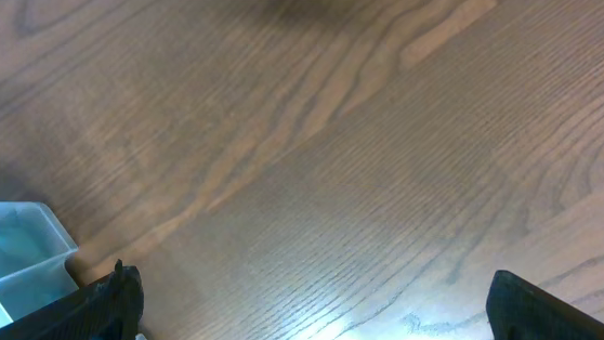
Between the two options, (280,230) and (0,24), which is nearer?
(280,230)

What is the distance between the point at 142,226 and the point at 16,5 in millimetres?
254

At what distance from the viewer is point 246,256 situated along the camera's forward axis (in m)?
0.33

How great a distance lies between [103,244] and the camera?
0.35 m

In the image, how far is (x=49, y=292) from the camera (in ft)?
0.98

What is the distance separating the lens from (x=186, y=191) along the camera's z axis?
1.099 ft

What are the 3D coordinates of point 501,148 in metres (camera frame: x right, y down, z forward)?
(0.175, -0.018, 0.299)

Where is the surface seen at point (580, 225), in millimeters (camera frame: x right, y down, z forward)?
(240, 48, 292)

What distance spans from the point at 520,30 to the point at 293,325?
1.085 ft

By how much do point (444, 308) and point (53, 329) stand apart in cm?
31.0

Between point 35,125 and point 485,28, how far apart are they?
1.431ft

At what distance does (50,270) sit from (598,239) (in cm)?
48.0

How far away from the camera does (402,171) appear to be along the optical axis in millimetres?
310

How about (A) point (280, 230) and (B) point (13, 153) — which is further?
(B) point (13, 153)

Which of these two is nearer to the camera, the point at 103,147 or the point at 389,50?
the point at 389,50

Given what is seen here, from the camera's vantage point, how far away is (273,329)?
32.6 cm

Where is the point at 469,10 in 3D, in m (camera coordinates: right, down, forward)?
(0.148, -0.141, 0.302)

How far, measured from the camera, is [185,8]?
0.33m

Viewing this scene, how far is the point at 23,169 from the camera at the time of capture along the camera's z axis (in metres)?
0.36

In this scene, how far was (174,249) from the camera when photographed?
33.7 cm

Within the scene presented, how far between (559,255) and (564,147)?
3.66 inches
